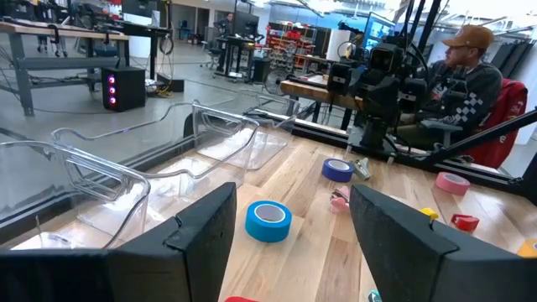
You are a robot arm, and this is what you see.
The estimated width of the blue tape roll near (x=269, y=216) is 2 inches.
From the viewpoint of this photo, the blue tape roll near (x=269, y=216) is 15 inches away.
